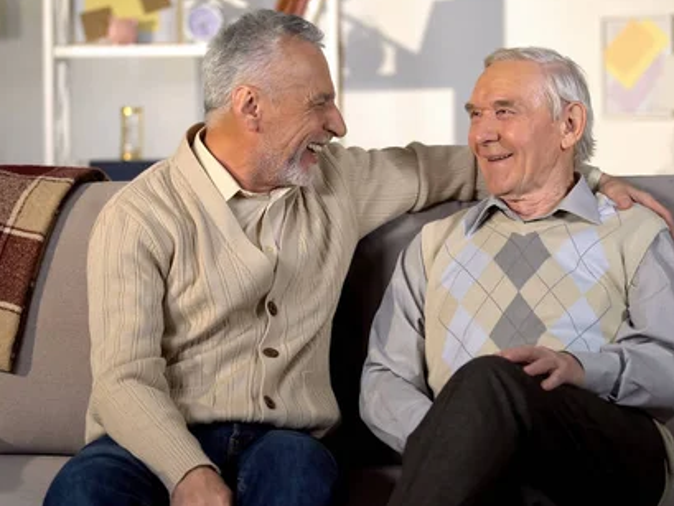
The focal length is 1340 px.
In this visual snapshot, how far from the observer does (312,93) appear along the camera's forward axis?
7.24 ft

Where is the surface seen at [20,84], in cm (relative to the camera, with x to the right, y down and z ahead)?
(-145, -77, 614)

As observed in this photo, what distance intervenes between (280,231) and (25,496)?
57 cm

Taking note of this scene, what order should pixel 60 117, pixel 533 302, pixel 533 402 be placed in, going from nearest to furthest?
pixel 533 402 → pixel 533 302 → pixel 60 117

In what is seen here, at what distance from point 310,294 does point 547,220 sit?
1.32 feet

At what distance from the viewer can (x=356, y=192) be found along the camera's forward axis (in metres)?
2.29

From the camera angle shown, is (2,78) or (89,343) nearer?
(89,343)

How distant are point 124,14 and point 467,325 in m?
4.08

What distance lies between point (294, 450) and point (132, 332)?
11.9 inches

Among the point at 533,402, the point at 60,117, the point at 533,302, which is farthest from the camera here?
the point at 60,117

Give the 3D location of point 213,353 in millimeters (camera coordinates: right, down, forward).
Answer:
(-193, 157, 2095)

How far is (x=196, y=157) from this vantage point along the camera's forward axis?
2196 mm

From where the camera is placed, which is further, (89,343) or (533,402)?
(89,343)

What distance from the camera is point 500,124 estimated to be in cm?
222

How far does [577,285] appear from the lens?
2071mm

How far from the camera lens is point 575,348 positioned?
2.03 m

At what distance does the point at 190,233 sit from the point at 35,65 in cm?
427

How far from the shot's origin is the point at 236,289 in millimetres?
2091

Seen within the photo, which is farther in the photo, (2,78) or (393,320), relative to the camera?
(2,78)

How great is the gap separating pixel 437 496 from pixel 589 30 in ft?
15.2

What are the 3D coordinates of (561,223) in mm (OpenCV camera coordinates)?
(359, -48, 2149)

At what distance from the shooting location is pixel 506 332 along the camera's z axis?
2073 mm

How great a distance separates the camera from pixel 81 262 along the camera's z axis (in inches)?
91.5
